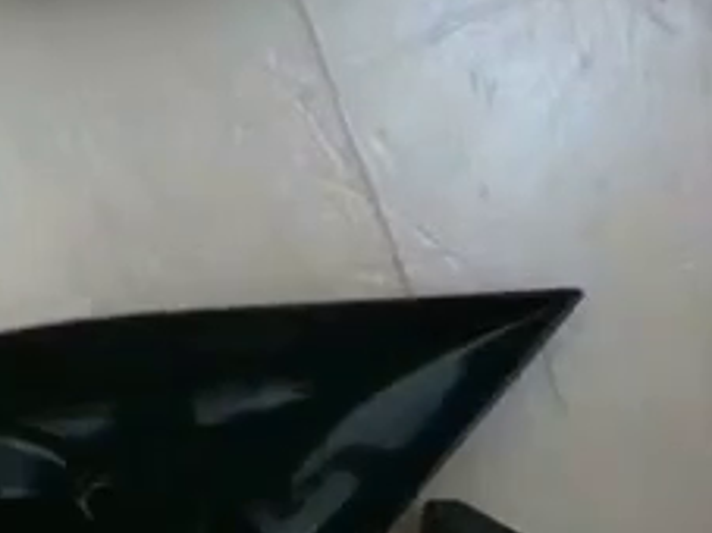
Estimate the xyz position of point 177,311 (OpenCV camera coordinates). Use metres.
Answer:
(-0.021, 0.005, 0.118)

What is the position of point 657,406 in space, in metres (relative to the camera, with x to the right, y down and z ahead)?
(0.033, 0.016, 0.119)

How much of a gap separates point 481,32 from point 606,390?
0.043 meters

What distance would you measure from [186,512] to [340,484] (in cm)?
1.7

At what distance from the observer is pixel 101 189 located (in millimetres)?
119

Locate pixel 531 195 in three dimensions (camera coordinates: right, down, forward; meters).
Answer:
(0.019, -0.008, 0.120)

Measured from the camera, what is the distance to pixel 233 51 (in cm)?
12.0

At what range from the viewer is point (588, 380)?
0.119 metres

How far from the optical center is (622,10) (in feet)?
0.400

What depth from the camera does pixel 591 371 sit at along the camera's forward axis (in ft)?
0.391

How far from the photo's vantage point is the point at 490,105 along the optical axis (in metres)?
0.121

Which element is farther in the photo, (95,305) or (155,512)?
(95,305)

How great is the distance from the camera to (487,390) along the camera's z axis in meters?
0.111

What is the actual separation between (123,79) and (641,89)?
0.059m

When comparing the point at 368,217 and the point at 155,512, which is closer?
the point at 155,512

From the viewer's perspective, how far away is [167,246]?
119 mm

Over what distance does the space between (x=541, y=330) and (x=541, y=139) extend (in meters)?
0.023

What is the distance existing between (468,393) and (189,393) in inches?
1.17

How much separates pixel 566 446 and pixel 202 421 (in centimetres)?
4.2

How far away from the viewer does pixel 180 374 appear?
10.8 centimetres
